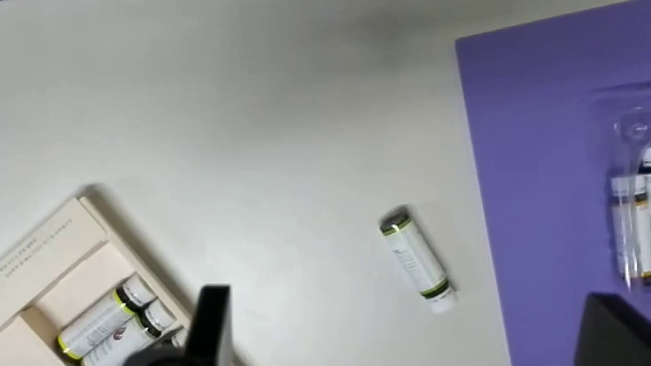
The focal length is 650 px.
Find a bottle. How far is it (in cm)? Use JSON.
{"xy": [416, 259], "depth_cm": 49.0}
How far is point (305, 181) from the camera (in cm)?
48.6
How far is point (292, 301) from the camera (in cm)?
49.8
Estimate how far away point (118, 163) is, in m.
0.48
